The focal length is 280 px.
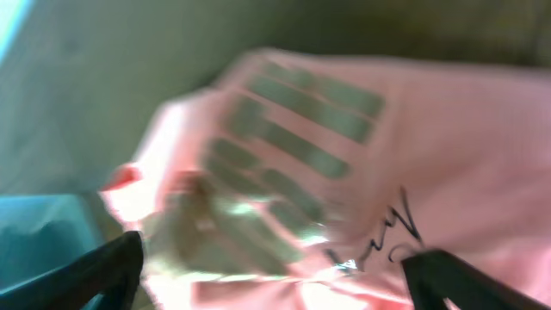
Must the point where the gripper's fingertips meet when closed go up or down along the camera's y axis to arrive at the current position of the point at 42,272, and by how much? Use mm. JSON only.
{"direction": "down", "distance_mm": 56}

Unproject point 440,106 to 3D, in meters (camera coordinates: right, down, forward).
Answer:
(0.071, -0.020, 0.118)

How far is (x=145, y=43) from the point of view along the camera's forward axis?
0.22 metres

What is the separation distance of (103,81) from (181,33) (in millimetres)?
95

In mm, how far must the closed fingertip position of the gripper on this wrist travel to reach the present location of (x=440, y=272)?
50

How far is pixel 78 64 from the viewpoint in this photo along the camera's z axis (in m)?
0.26

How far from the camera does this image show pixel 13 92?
31.8cm

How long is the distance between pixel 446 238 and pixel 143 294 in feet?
0.73

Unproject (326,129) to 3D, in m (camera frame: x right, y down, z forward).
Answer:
(0.024, -0.011, 0.124)

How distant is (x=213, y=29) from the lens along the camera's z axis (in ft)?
0.62

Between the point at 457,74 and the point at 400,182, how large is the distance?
0.191 feet

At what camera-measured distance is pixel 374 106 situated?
0.12m

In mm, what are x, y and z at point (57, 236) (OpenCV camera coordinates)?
(-182, 69, 233)

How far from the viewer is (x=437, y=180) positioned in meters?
0.11

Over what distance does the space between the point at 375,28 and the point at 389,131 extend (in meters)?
0.06

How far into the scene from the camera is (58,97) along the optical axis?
27.7cm

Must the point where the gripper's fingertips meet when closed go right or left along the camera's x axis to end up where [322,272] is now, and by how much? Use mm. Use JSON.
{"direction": "right", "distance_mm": 19}

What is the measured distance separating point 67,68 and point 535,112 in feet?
1.14

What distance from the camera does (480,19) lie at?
12.2 centimetres

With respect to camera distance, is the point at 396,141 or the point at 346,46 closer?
the point at 396,141

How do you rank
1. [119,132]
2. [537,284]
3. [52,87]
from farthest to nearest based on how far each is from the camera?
[52,87] → [119,132] → [537,284]

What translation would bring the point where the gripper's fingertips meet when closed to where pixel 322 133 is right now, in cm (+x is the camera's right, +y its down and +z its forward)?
(2.2, -4.4, 2.9)

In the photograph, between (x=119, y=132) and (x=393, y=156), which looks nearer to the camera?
(x=393, y=156)

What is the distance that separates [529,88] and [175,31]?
0.21 meters

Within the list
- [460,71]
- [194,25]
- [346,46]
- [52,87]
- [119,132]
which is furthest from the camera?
[52,87]

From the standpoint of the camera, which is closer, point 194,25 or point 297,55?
point 297,55

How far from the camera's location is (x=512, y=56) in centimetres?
11.7
